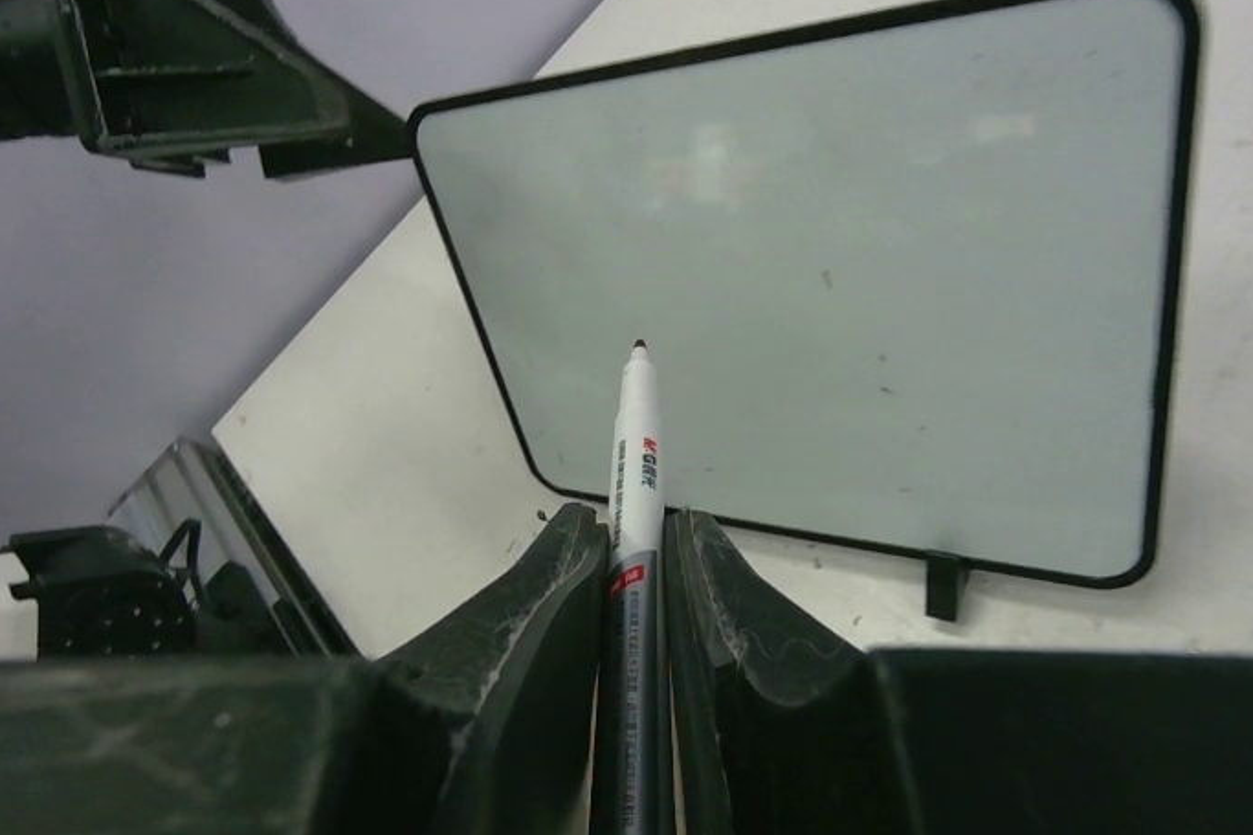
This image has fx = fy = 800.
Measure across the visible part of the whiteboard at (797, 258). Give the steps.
Real span ≈ 30.1 cm
Edges: (443, 228), (1174, 290)
Span in pixels = √((1174 − 443)² + (290 − 228)²) = 734 px
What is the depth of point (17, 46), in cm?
28.9
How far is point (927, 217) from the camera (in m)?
0.263
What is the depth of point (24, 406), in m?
0.608
